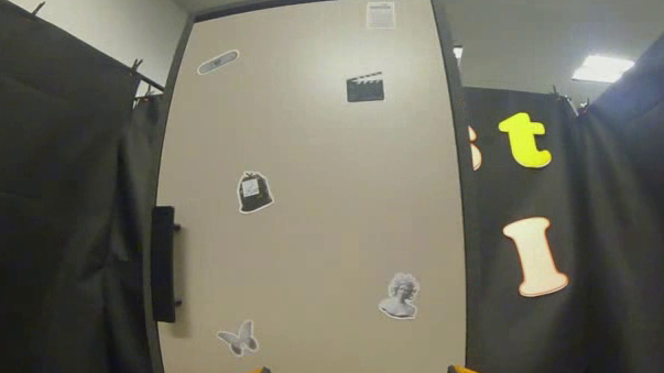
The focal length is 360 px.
Q: Check: the spot at pixel [305, 173] nearer than 300 mm to camera?
A: nope
Q: how far apart the spot at pixel [105, 98] and the spot at pixel [325, 329]
No need to be exact.
A: about 1523 mm
Q: depth of the spot at pixel [108, 99] relative to the spot at pixel [127, 350], how much more
No need to be exact.
A: about 294 mm
Q: Tell me the distance from the viewpoint to the spot at pixel [105, 98]. No need to be exact.
A: about 1307 mm
Q: How far is the spot at pixel [305, 173] to the spot at pixel [525, 265]? No need to be exact.
A: about 993 mm
Q: Tell me the distance between the spot at pixel [78, 180] and the spot at pixel [108, 99]. No need to be exact.
A: about 468 mm
Q: More than 920 mm between the camera and the spot at pixel [325, 329]?
A: nope
